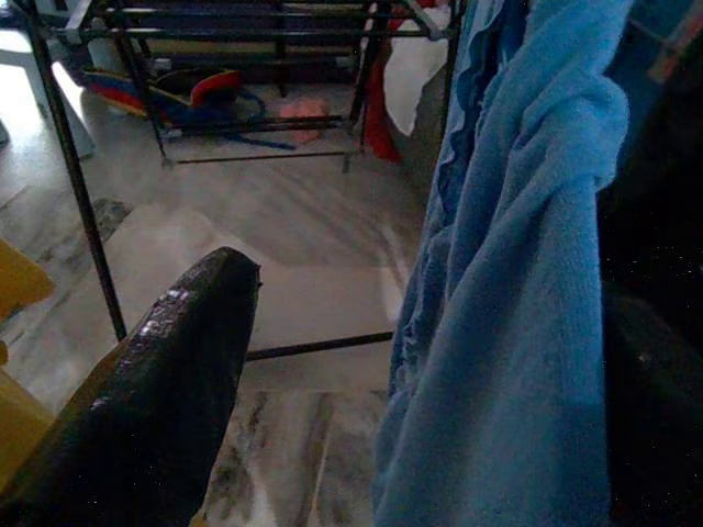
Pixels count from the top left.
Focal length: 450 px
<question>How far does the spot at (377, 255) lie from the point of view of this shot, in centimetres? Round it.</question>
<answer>104</answer>
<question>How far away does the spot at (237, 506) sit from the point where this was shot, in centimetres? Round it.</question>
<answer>68</answer>
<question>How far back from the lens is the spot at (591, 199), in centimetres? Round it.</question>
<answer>7</answer>
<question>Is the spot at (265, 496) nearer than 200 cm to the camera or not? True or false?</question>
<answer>true</answer>
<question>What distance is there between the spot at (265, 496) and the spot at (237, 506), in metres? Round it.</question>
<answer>0.04</answer>
